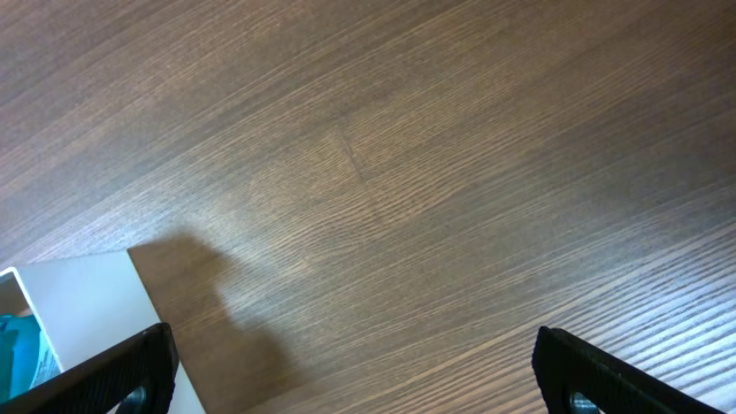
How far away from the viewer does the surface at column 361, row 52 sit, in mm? It's about 324 millimeters away.
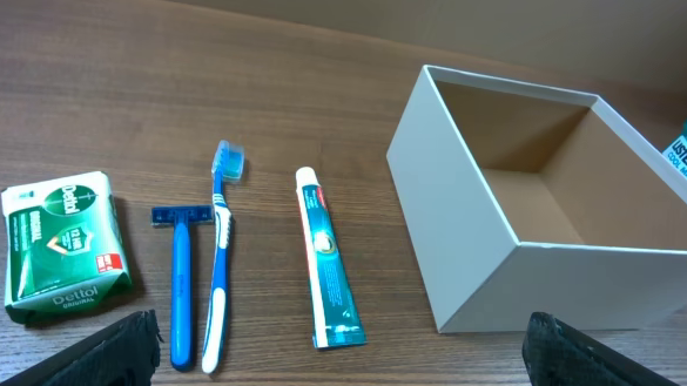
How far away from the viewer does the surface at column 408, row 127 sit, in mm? It's about 341 millimeters away.
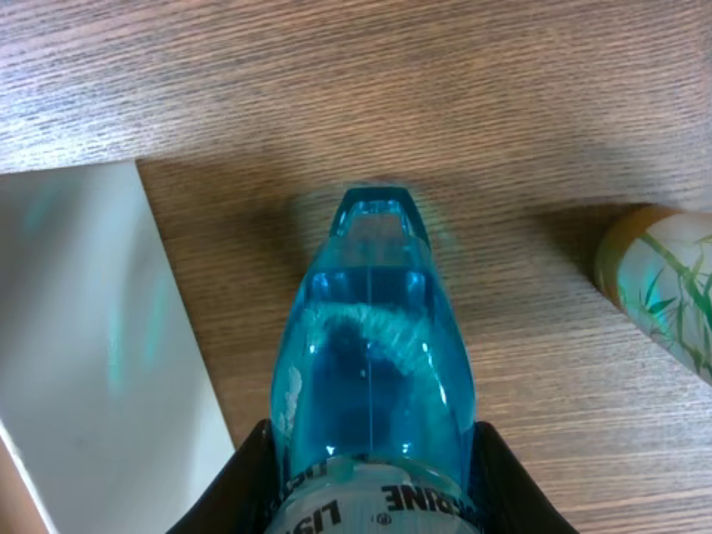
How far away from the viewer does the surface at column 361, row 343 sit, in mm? It's about 79 millimeters away.
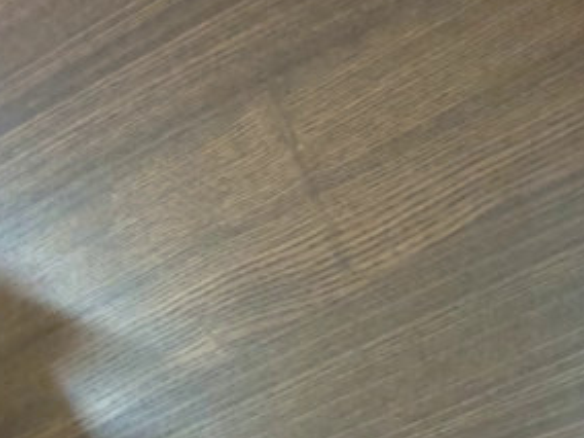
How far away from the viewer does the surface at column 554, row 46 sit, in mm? It's about 304 millimeters away.
